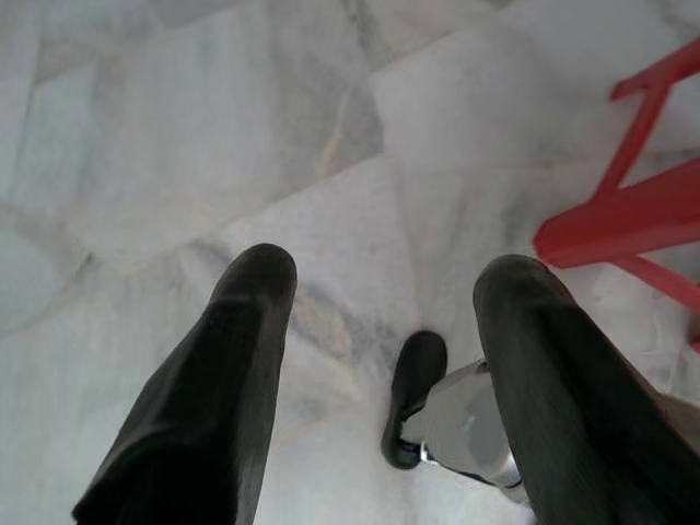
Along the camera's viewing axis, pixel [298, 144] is 70.0 centimeters out.
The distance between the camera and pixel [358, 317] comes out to 66.7 centimeters.
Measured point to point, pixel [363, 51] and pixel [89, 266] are 54.6 centimeters apart.
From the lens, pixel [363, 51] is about 72.3 centimeters away.
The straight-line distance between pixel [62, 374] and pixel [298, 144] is 48.9 centimeters.
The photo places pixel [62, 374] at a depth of 64.9 centimeters.
